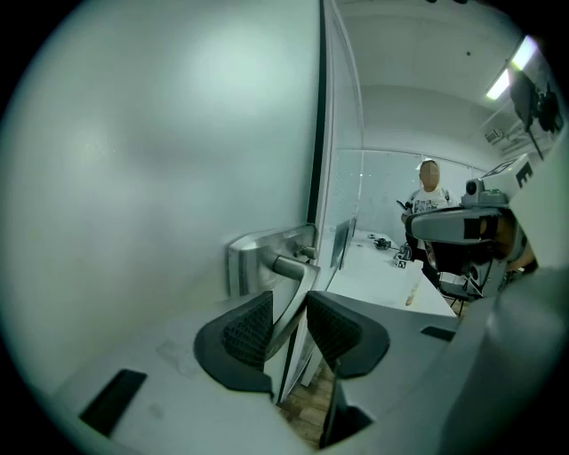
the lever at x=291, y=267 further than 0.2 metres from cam no
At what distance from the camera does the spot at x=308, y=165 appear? 24.0 centimetres
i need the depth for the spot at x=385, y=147 200.4 centimetres
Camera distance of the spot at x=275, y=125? 14.5 centimetres
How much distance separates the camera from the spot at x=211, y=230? 10.6 centimetres
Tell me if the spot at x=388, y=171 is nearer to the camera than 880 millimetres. no
